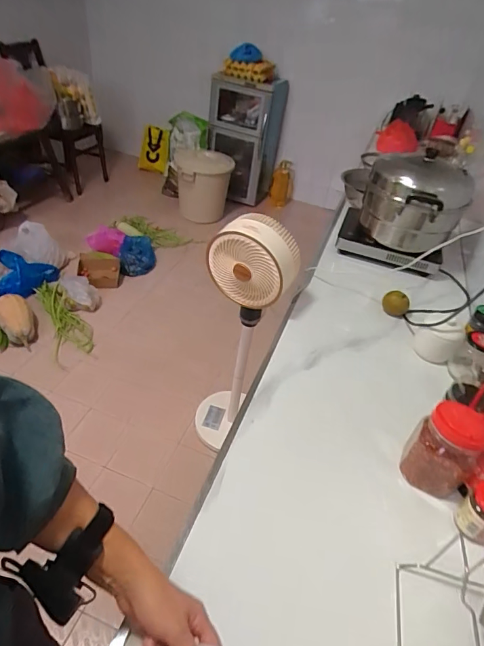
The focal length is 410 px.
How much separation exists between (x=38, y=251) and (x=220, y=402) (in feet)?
4.169

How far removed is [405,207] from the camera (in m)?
1.190

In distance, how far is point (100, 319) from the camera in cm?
203.6

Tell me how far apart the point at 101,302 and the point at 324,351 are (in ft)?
4.595

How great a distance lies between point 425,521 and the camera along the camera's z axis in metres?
0.760

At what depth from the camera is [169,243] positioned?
258.2cm

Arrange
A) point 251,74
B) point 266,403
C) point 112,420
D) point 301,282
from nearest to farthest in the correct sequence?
point 266,403 < point 301,282 < point 112,420 < point 251,74

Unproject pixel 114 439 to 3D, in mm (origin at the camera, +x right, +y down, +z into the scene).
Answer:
(-495, 450, 1582)

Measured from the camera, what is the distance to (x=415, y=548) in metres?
0.747

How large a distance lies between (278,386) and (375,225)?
0.676m

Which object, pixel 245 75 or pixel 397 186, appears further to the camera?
pixel 245 75

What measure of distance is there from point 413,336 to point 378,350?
131mm

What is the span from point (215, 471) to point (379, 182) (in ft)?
3.325

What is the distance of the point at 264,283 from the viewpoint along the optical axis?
41.54 inches

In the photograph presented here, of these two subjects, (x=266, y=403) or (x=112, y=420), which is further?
(x=112, y=420)

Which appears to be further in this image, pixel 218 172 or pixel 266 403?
pixel 218 172

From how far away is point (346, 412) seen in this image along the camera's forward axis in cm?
90.3

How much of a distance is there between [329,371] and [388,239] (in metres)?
0.570

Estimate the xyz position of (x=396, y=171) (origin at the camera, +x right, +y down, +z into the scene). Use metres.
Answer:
(0.454, -0.444, 1.198)

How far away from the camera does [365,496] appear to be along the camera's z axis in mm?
822

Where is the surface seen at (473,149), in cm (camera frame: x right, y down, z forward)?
(103.4, -77.4, 182.4)

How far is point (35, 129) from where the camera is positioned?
2.426m

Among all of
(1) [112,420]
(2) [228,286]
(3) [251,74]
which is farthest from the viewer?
(3) [251,74]
